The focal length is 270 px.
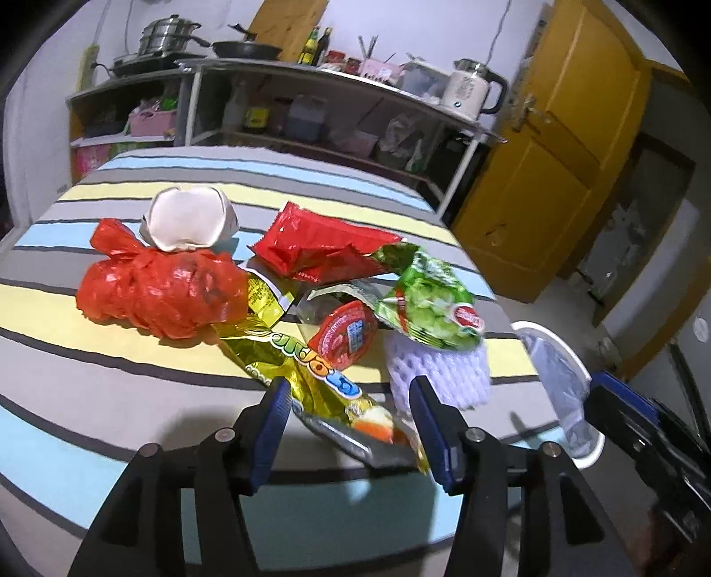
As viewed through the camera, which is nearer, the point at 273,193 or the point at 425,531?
the point at 425,531

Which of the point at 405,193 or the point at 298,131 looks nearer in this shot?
the point at 405,193

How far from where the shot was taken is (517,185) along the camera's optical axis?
94.6cm

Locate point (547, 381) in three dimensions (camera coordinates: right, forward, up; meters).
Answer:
(0.349, 0.386, -0.128)

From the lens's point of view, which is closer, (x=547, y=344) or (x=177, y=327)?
(x=177, y=327)

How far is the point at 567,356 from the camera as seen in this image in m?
0.36

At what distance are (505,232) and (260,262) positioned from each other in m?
1.28

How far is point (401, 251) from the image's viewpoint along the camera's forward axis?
13.6 cm

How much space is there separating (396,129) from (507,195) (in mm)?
554

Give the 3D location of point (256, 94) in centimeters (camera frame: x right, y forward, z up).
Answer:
(-40.9, 83.8, 91.8)

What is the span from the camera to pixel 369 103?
3.353 ft

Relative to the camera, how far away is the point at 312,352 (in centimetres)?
14.0

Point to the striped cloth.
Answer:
[110, 399]

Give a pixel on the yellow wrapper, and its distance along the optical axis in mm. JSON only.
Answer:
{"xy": [285, 368], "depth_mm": 137}

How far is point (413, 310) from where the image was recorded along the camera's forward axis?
0.435ft

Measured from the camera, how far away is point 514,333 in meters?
0.26

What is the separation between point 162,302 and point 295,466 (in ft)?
0.36

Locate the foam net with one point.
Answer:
(439, 372)

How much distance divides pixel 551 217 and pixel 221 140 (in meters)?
1.65

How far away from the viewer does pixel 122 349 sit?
0.12 meters

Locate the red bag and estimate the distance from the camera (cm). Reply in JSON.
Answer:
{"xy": [165, 289], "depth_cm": 11.9}
